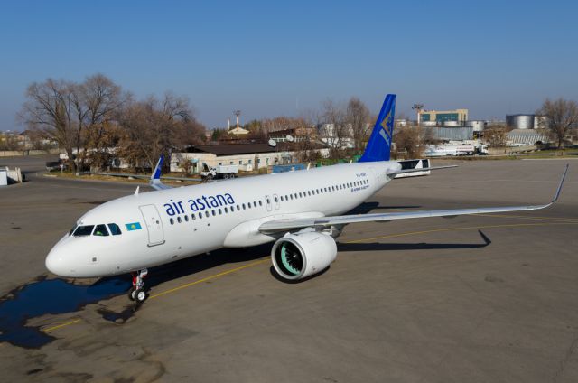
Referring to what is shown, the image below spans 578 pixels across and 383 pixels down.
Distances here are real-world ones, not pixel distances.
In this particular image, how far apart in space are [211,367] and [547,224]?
27442 mm

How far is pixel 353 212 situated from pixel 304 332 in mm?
21752

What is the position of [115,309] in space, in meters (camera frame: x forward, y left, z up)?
(17.73, 6.92, -4.69)

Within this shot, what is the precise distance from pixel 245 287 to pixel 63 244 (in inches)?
295

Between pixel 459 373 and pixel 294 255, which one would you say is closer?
pixel 459 373

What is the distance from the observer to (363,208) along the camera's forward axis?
126 feet

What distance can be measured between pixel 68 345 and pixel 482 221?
28005 millimetres

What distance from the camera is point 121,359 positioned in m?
13.5

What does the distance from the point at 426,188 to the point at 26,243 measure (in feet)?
135

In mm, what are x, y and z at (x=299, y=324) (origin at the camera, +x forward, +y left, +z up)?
(15625, -364, -4670)

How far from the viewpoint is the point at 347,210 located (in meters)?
30.2

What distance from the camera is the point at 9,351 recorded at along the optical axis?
14266 millimetres

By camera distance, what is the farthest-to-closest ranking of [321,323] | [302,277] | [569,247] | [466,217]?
[466,217]
[569,247]
[302,277]
[321,323]

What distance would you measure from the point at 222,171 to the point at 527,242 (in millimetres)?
46787

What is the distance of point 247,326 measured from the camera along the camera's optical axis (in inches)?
615

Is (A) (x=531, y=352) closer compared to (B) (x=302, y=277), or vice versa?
(A) (x=531, y=352)

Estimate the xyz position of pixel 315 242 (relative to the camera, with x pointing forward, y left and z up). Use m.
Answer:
(19.97, -1.19, -2.29)

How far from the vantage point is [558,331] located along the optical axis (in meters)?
14.8

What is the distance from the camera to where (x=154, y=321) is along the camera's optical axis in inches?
646

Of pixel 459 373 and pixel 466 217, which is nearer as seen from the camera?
pixel 459 373

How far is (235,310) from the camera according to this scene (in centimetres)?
1714

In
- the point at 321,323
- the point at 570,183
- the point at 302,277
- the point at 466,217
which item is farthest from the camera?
the point at 570,183

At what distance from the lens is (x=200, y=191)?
21172 millimetres
